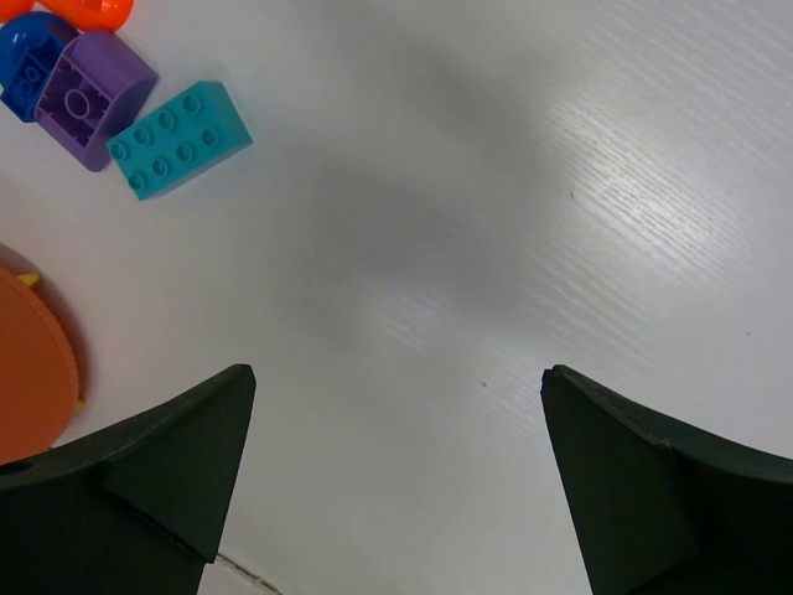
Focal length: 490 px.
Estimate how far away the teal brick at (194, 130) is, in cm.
24.9
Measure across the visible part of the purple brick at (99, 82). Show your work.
Actual span ≈ 6.0 cm
Edges: (62, 145), (123, 44)
Span in pixels = √((123 − 62)² + (145 − 44)²) = 118 px
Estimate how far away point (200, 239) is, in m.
0.267
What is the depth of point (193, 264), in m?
0.273
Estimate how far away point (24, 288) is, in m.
0.277
